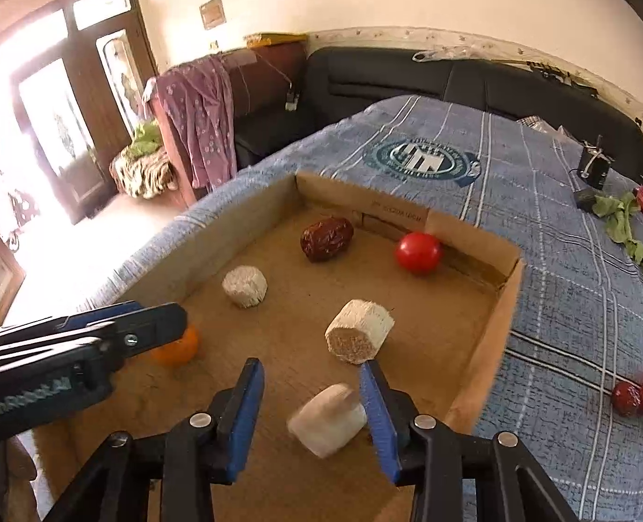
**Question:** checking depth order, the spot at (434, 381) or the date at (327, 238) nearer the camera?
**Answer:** The spot at (434, 381)

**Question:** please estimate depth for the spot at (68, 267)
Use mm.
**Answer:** About 1635 mm

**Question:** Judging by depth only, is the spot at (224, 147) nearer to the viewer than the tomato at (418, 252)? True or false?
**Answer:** False

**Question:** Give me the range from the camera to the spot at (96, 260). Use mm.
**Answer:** About 1611 mm

